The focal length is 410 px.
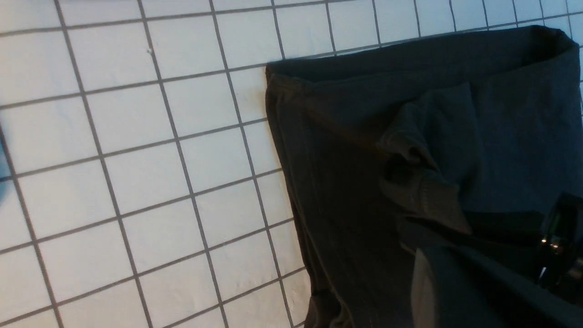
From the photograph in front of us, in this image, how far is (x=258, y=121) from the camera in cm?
28.7

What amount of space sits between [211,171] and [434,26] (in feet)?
0.831

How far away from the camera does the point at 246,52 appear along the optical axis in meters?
0.282

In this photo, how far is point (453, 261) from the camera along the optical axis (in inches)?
4.09

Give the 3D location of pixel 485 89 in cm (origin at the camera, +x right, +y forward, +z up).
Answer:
(18.2, 39.1, 7.6)

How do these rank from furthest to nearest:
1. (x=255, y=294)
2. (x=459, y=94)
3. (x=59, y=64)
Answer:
(x=459, y=94) > (x=255, y=294) > (x=59, y=64)

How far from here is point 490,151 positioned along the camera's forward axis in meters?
0.392

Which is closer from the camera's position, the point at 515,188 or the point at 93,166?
the point at 93,166

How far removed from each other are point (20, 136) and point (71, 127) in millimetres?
25

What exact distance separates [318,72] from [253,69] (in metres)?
0.055

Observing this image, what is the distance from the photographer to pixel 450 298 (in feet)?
0.295

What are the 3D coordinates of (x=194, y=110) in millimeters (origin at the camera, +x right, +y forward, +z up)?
(-64, 265, 38)

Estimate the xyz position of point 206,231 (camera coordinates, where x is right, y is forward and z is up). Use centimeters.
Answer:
(-5.7, 27.2, -4.1)

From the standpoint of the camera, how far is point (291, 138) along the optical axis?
11.62 inches

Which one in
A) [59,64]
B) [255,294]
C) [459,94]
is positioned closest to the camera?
[59,64]

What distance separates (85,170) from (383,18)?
26.4cm

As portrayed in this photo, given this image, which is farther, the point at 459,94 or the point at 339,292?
the point at 459,94

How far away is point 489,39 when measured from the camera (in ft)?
1.297

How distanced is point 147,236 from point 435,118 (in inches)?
9.99

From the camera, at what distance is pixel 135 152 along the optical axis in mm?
250

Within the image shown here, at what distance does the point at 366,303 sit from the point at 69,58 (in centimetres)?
25.7

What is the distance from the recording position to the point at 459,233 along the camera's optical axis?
23.3 centimetres

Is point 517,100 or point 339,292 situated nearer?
point 339,292
